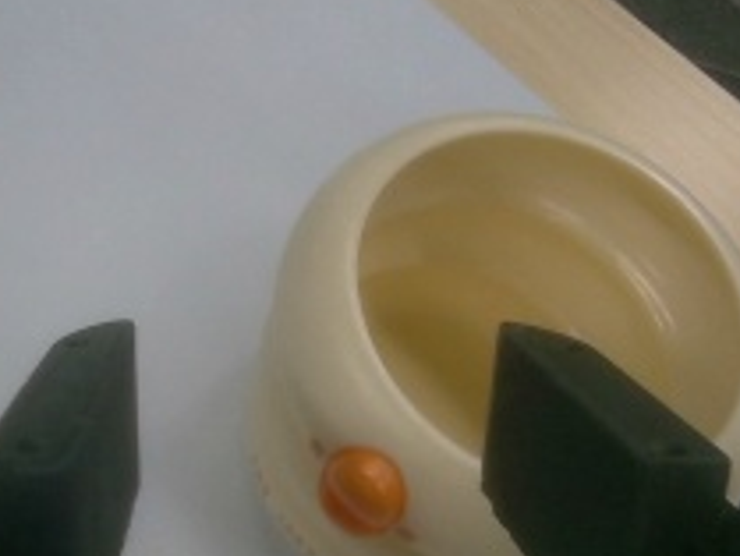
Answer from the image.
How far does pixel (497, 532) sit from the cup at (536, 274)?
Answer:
8.2 cm
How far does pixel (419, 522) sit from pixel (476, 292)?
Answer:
8.5 cm
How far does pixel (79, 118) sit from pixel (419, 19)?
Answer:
14.5 cm
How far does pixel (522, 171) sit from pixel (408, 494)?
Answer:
8.2 cm
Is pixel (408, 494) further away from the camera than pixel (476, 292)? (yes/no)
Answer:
No
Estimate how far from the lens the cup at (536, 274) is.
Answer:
20.2 cm
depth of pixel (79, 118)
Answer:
26.8 cm
